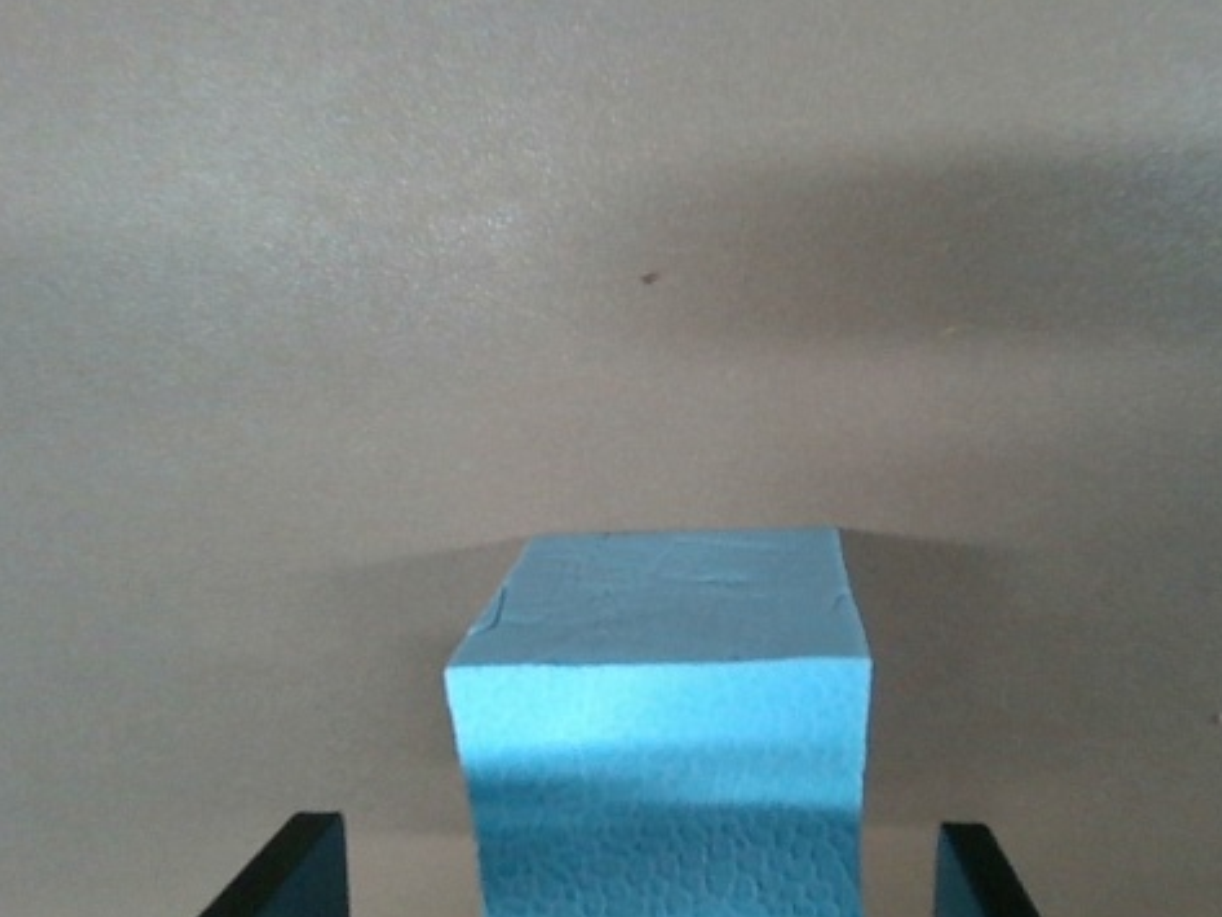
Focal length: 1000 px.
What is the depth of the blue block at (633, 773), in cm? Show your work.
Physical size ≈ 5.3 cm
Endpoints: (466, 773), (861, 773)
Size in pixels = 861 - 466 = 395 px
Depth = focal length × physical size / size in pixels = 1000 × 5.3 / 395 = 13.4 cm
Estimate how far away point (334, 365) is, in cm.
18.3
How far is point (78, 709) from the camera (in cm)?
20.4
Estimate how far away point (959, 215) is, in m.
0.171
